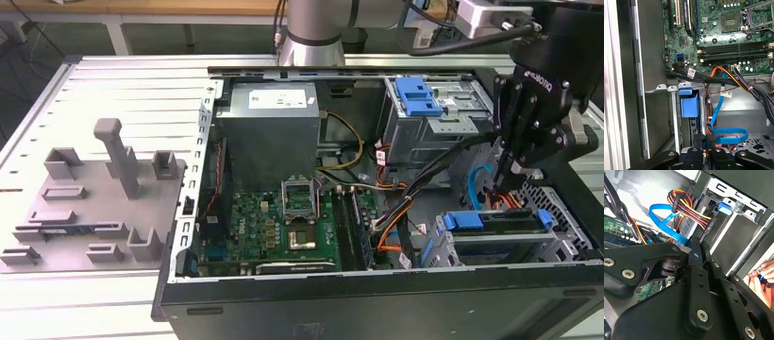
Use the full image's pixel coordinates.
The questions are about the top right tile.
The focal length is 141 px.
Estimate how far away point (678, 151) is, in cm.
20.1
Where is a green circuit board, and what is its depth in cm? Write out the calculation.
Pixel: (724, 32)
Edges: (664, 37), (773, 37)
Apparent size = 773 - 664 = 109 px
Physical size ≈ 24.6 cm
Depth = focal length * physical size / apparent size = 141 * 24.6 / 109 = 31.8 cm
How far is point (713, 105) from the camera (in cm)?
34.0
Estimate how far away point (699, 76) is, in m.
0.261
